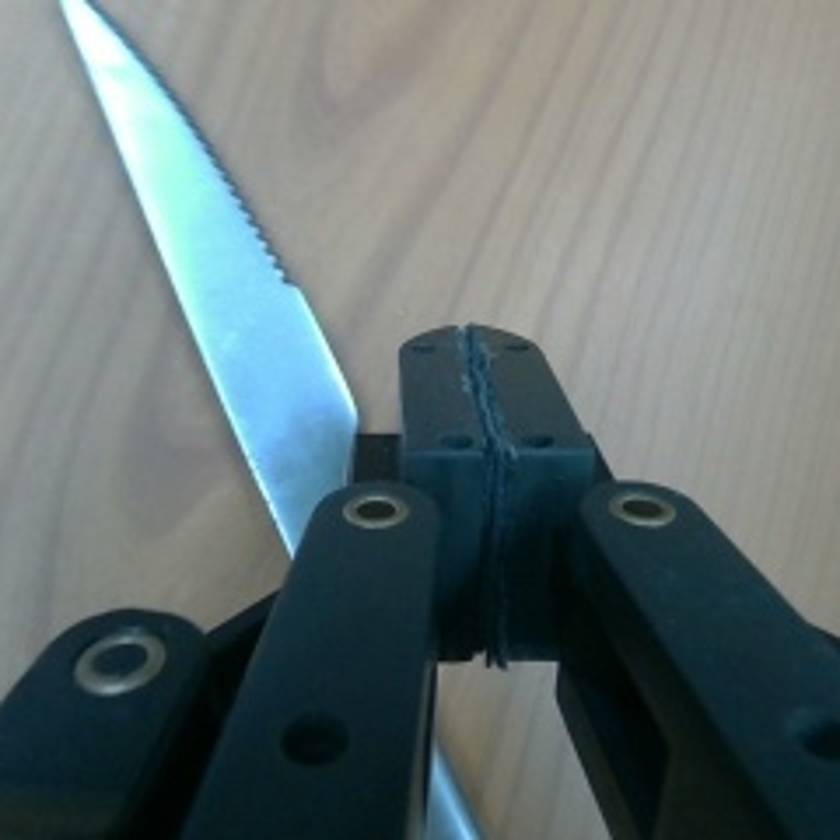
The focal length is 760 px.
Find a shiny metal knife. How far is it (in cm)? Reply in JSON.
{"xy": [257, 334], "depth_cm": 13.7}
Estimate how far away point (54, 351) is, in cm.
13.4
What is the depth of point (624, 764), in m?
0.07
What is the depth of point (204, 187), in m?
0.14
